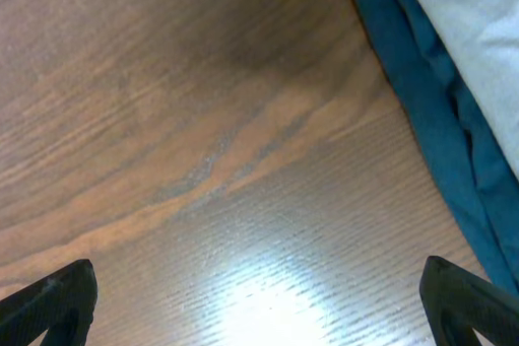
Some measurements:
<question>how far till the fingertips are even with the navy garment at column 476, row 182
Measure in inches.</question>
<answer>4.0 in</answer>
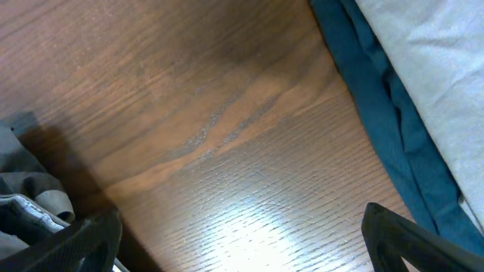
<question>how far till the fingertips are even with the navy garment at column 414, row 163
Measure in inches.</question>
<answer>3.7 in</answer>
